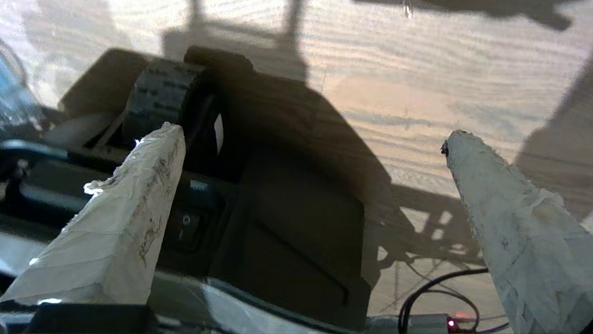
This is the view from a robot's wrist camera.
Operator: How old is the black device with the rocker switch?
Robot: I can't tell its age from this photo.
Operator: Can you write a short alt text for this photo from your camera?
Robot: Two gripper fingers wrapped in worn, pale tape reach over a dark device and a wood-look floor streaked with shadows.
Operator: Estimate the camera's range to the point at (417, 94).
Robot: approximately 384 millimetres
Operator: If I drew a straight line from the point at (360, 71) to the wooden floor located at (426, 75), how long would it be?
Robot: approximately 70 millimetres
Operator: Is it the case that the point at (237, 219) lies farther from the camera than the wooden floor located at (426, 75)?
Robot: nope
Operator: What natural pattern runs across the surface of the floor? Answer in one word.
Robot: Woodgrain
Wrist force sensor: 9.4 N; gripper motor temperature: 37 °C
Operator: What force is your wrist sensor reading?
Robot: It reads 9.4 N.
Operator: If I'm looking through this camera, how far away is the point at (293, 32)?
Robot: approximately 363 millimetres
